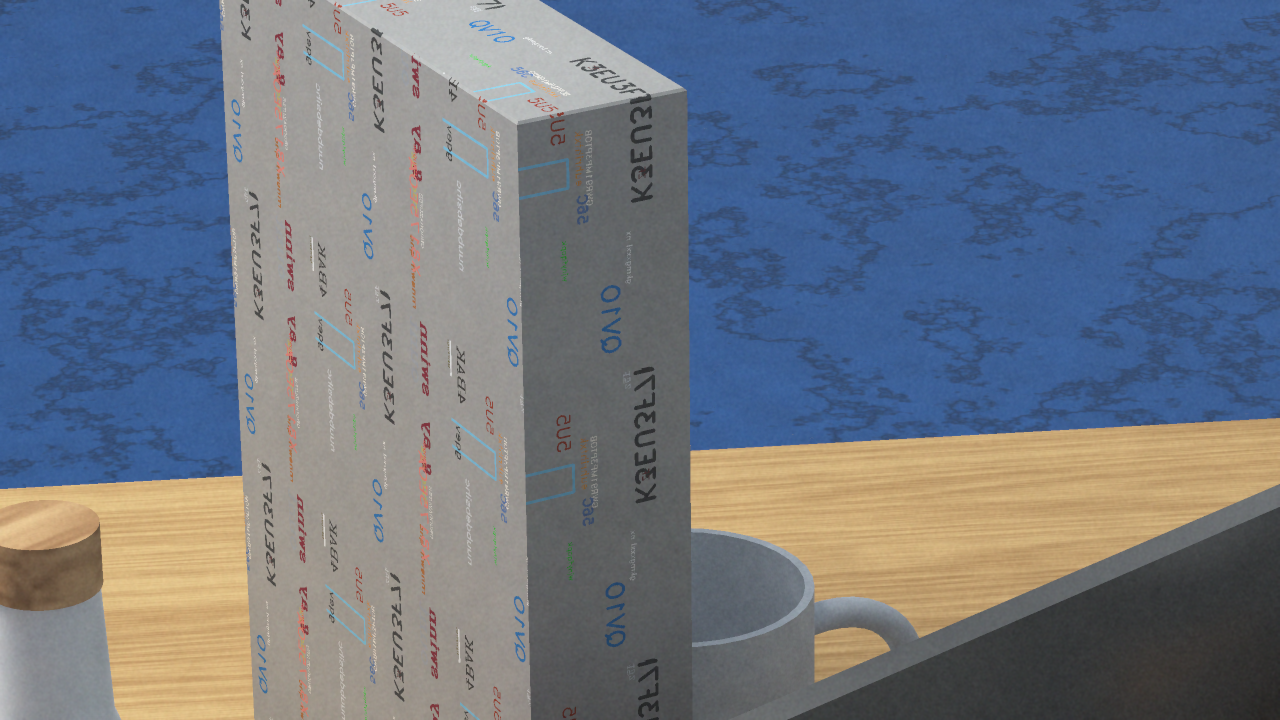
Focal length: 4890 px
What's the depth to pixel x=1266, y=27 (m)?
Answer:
4.63 meters
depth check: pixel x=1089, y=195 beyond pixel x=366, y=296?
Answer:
yes
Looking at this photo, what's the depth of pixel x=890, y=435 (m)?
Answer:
3.78 meters
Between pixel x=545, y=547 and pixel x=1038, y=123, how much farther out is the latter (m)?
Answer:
3.00 meters
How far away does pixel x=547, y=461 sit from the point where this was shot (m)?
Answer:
1.40 meters
